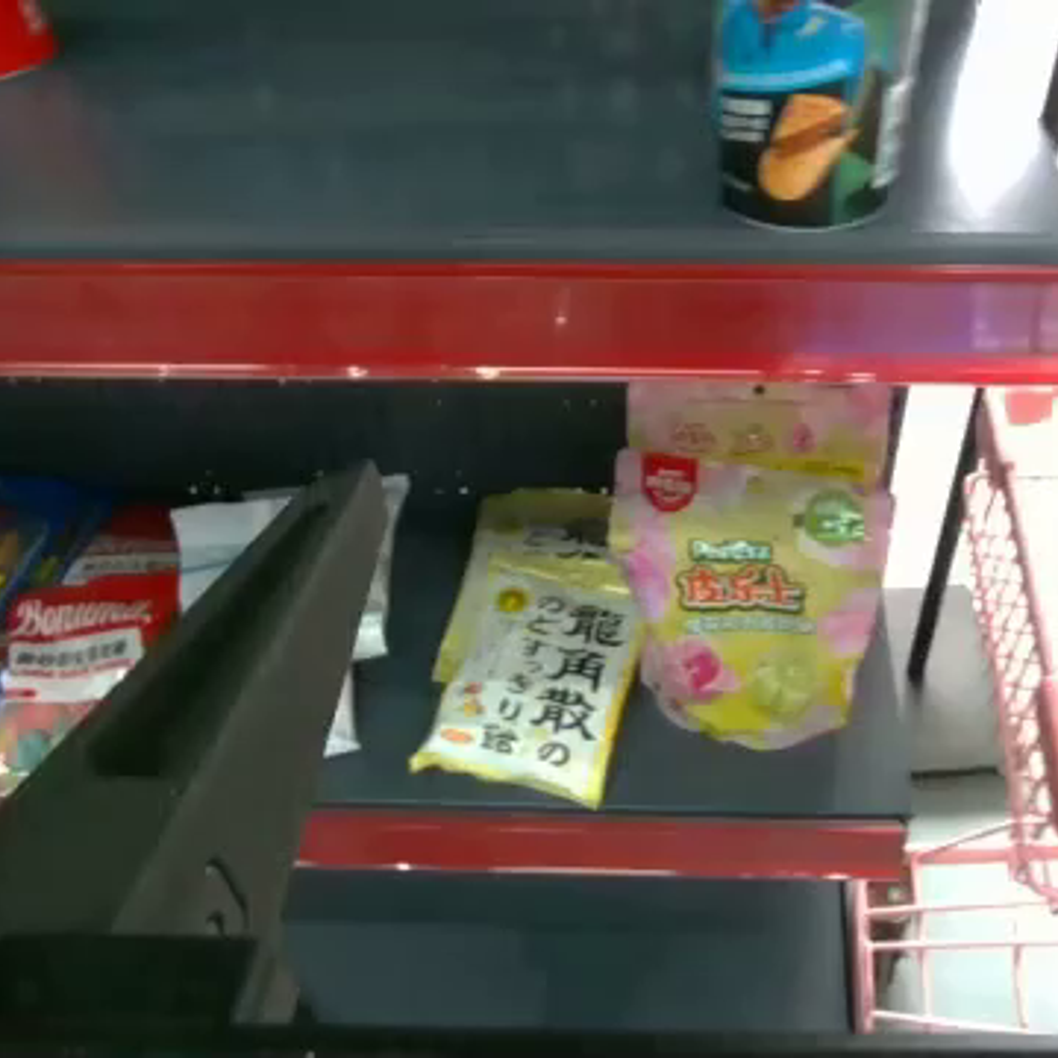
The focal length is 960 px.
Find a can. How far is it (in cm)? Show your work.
Position in the image: (815, 57)
Edge pixels: (715, 114), (906, 114)
Span in the image = 906 - 715 = 191 px
True span ≈ 6.2 cm
Depth = focal length · true span / span in the image = 960 · 6.2 / 191 = 31.2 cm
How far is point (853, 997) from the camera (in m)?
0.916
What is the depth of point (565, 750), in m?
0.646
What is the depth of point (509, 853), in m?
0.647
